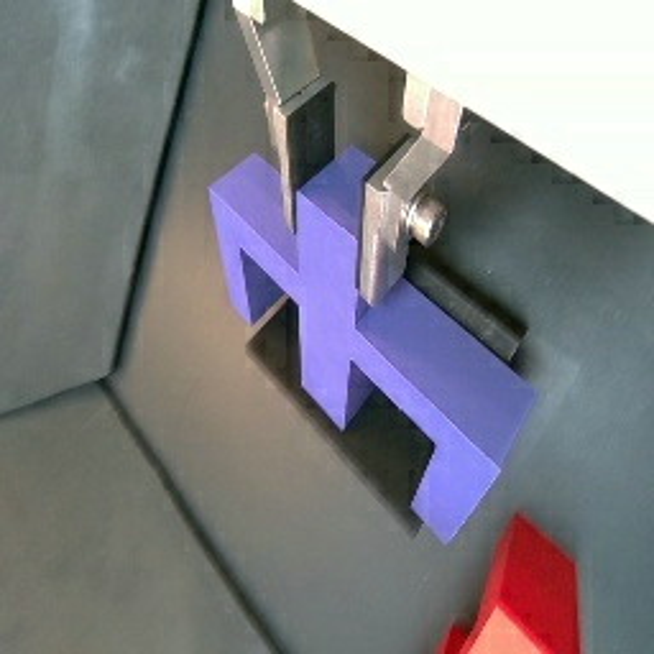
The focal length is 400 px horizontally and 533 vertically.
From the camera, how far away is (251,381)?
0.284 meters

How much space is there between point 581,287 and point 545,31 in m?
0.144

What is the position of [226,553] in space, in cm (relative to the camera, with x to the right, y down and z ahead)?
(-7.3, 13.3, 31.0)

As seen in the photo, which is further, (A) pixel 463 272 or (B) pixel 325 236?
(A) pixel 463 272

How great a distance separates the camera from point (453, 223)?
20.5cm

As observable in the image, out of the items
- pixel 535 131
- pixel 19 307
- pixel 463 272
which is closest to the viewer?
pixel 535 131

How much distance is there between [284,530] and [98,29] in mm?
292

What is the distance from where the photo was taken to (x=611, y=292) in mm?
172

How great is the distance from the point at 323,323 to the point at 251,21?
88 mm

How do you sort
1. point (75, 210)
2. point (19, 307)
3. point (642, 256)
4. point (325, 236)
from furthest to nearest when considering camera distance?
point (19, 307) → point (75, 210) → point (642, 256) → point (325, 236)

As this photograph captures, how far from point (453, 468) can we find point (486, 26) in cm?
11.2

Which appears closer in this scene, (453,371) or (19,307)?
(453,371)

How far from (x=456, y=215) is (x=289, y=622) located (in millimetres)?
233

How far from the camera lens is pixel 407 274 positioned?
170mm

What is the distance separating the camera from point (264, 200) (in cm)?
18.7

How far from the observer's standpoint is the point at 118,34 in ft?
0.907

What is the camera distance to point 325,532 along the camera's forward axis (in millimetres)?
259

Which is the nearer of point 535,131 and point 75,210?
point 535,131

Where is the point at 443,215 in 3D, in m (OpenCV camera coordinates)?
(0.035, -0.024, 0.113)

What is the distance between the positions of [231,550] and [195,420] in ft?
0.265

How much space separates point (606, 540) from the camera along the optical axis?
179 mm

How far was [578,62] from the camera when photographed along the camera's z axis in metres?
0.061

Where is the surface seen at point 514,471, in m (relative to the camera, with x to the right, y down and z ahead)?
(0.097, 0.054, 0.197)
